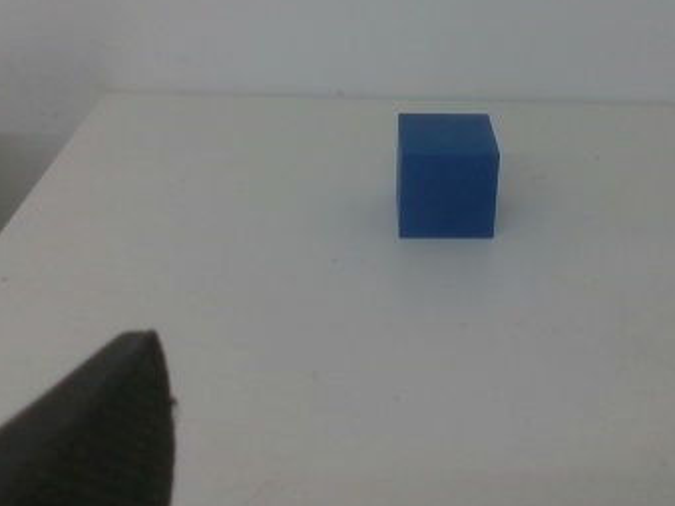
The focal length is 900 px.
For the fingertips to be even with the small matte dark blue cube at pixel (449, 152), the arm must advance 335 millimetres.
